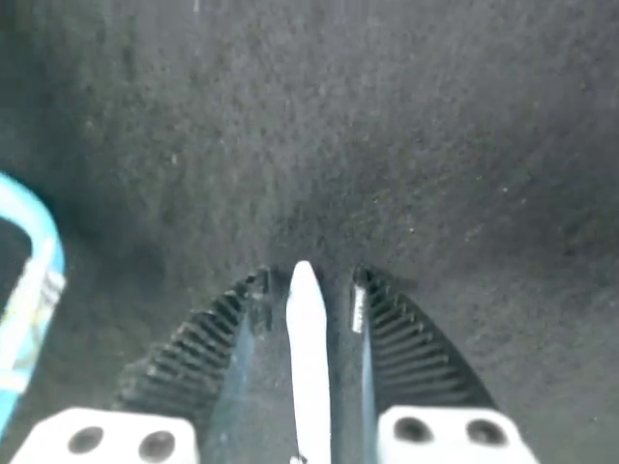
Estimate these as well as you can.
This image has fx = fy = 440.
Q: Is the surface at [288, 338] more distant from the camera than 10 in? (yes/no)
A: No.
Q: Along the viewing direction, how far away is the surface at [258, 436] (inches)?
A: Looks like 6.4 in.
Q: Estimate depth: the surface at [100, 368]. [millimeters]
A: Somewhere near 151 mm.
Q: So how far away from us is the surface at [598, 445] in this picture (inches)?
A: I'd estimate 6.1 in.
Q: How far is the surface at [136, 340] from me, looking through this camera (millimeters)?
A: Close to 144 mm.
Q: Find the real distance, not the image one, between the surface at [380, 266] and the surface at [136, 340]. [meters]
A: Just about 0.083 m.
